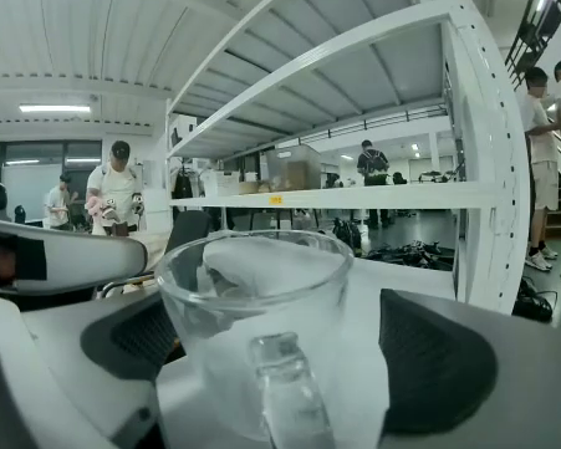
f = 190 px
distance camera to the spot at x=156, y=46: 132 centimeters
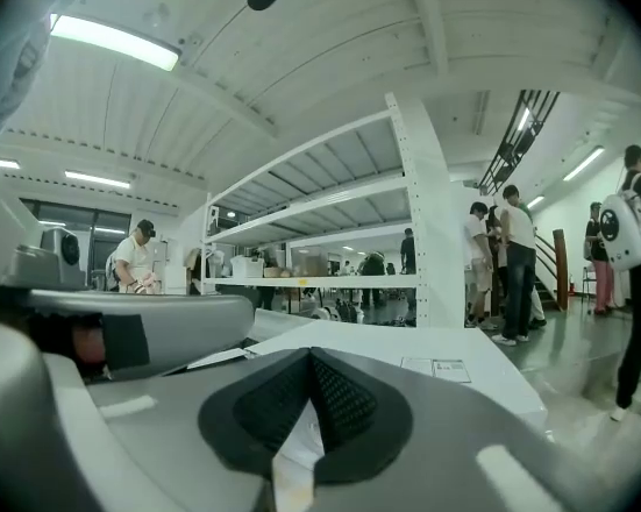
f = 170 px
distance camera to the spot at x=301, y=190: 159 centimeters
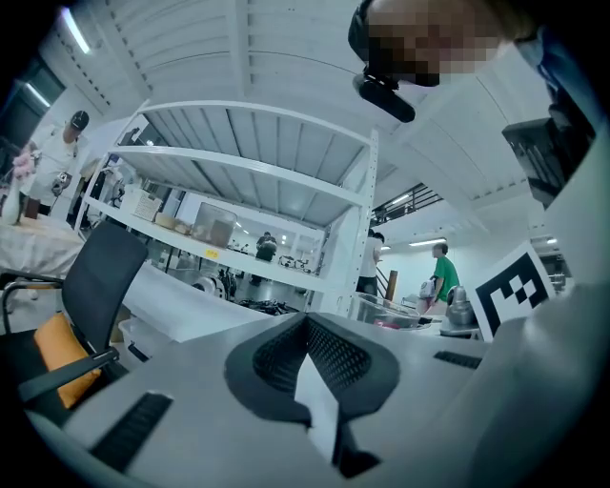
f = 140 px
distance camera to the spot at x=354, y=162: 88 centimeters
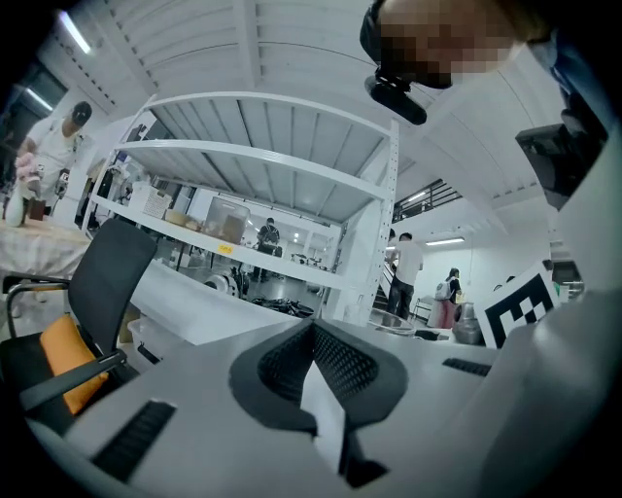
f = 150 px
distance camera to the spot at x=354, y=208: 84 centimeters
